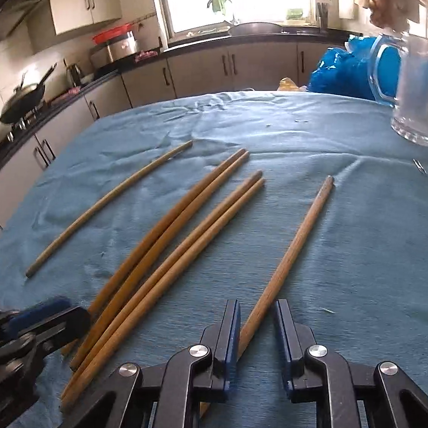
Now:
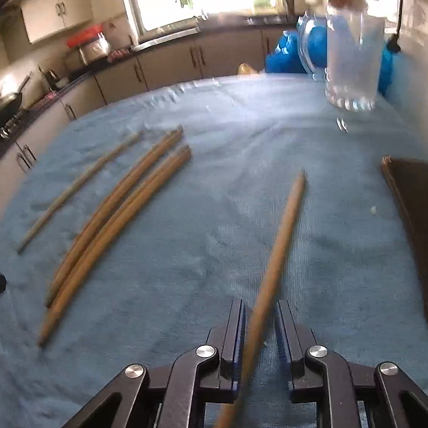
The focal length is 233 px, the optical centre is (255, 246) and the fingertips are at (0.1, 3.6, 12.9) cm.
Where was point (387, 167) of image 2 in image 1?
out of view
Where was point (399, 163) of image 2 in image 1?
out of view
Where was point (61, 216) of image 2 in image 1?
[85, 240]
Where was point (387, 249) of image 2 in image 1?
out of view
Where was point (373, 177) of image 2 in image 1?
out of view
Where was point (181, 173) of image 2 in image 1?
[251, 208]
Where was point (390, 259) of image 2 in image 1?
out of view
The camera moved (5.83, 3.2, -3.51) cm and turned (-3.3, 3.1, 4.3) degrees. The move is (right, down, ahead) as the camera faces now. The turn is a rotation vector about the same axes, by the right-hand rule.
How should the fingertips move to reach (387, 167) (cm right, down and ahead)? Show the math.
Match in image 1: out of view, so can't triangulate
Estimated depth ≈ 18.5 cm
Right of the camera ≈ 12.4 cm
Down from the camera ≈ -7.4 cm
From the fingertips = (right, down, depth) − fingertips = (12.4, -7.4, 18.5) − (0.1, 3.6, 12.9) = (12.3, -11.0, 5.6) cm
Would the fingertips close on that exact spot? no
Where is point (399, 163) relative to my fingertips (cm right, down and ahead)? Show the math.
Match in image 1: out of view, so can't triangulate
Estimated depth ≈ 18.6 cm
Right of the camera ≈ 14.0 cm
Down from the camera ≈ -8.0 cm
From the fingertips = (right, down, depth) − fingertips = (14.0, -8.0, 18.6) − (0.1, 3.6, 12.9) = (13.9, -11.6, 5.7) cm
Would the fingertips close on that exact spot? no
